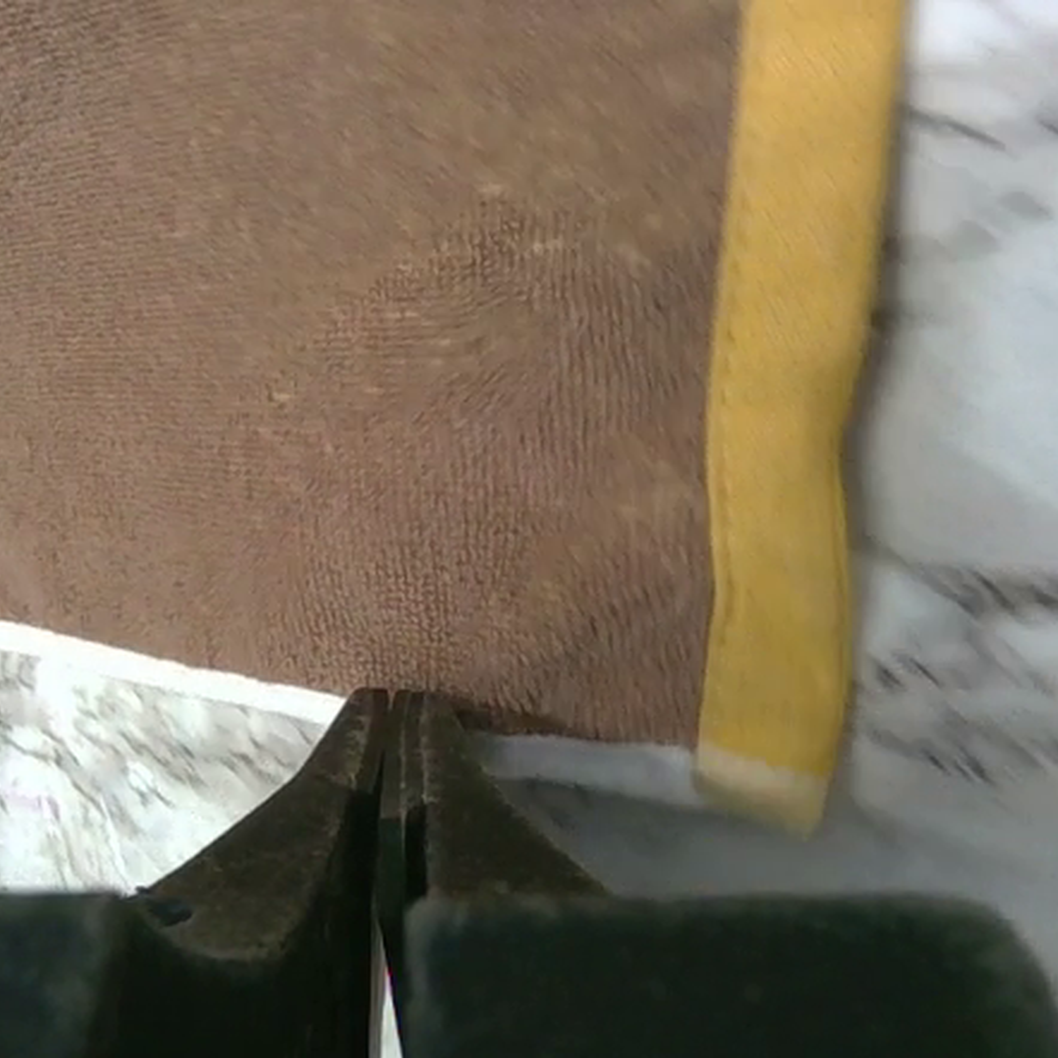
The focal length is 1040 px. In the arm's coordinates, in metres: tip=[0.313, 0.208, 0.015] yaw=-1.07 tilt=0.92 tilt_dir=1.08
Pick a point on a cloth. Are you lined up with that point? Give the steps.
Cloth: pixel (266, 341)
Where the gripper would land, going straight down: (427, 699)
Error right in the image: about -0.028 m
Error up in the image: about 0.053 m
Image right, in the arm's axes = (cos(yaw), sin(yaw)) = (cos(-1.07), sin(-1.07)) = (0.480, -0.877)
Image up, in the arm's axes = (-sin(yaw), cos(yaw)) = (0.877, 0.480)
Move = error right * image right + error up * image up = -0.028 * (0.480, -0.877) + 0.053 * (0.877, 0.480) = (0.033, 0.050) m
Target = tip + move = (0.313, 0.208) + (0.033, 0.050) = (0.346, 0.258) m
Distance to move = sqrt(0.033^2 + 0.050^2) = 0.060 m
Lined up (within 0.02 m)? 0.060 >= 0.02, so no
